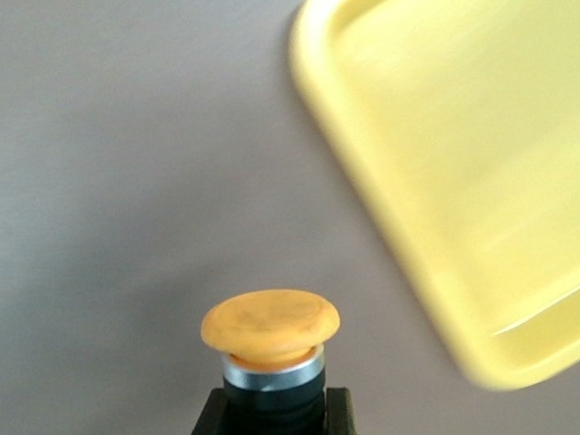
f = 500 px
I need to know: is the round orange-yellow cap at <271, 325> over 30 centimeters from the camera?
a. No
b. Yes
a. No

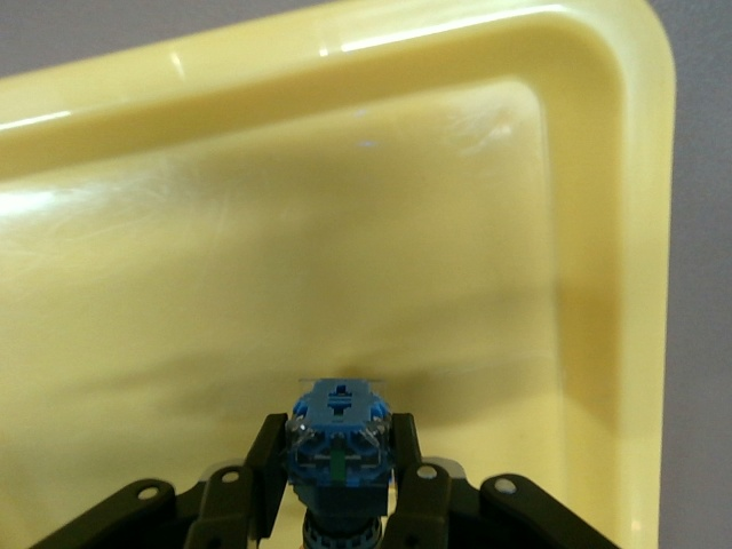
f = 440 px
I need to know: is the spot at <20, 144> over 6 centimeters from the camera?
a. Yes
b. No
a. Yes

